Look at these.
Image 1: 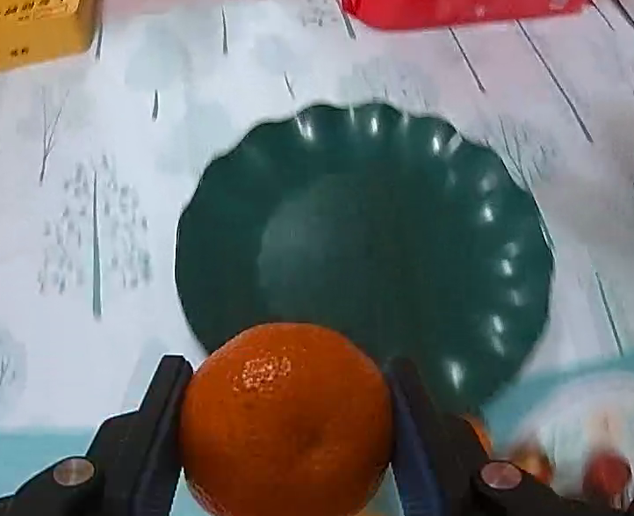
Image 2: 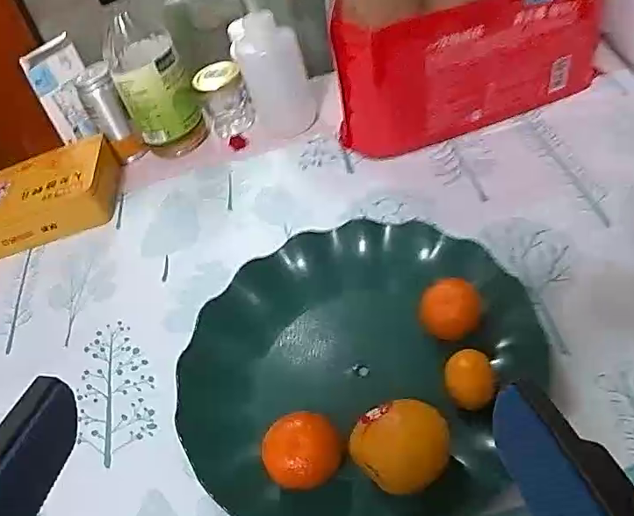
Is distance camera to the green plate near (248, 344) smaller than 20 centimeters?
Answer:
No.
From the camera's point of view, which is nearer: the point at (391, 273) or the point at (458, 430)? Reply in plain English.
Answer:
From the camera's viewpoint, the closer of the point at (391, 273) and the point at (458, 430) is the point at (458, 430).
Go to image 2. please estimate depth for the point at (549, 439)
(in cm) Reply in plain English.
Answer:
The distance between the lens and the point at (549, 439) is 9.0 centimeters.
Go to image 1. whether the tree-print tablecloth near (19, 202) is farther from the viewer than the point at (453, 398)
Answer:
Yes.
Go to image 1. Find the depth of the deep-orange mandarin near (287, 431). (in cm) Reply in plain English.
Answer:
The deep-orange mandarin near (287, 431) appears at a camera distance of 8.4 centimeters.
